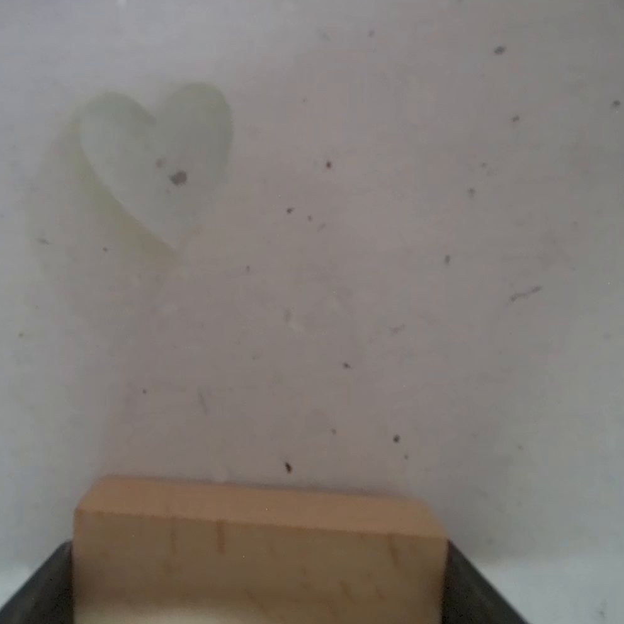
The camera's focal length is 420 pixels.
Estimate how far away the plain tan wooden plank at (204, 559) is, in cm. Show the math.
Actual size ≈ 7.3 cm
Edges: (73, 550), (442, 578)
Apparent size = √((442 − 73)² + (578 − 550)²) = 370 px
Distance = focal length × actual size / apparent size = 420 × 7.3 / 370 = 8.3 cm
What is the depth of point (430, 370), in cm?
9.8
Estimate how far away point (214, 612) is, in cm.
8.3
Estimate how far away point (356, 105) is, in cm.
9.3
